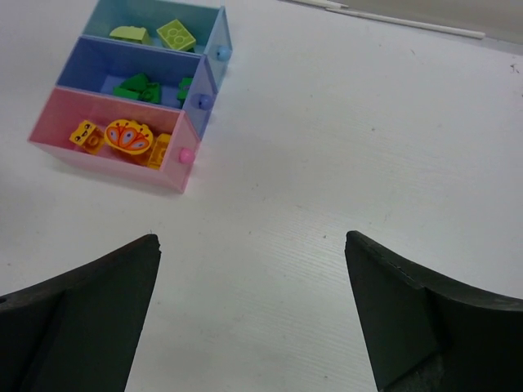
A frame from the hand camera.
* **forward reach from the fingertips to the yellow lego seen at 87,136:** 9.2 in
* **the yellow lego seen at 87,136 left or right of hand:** Left
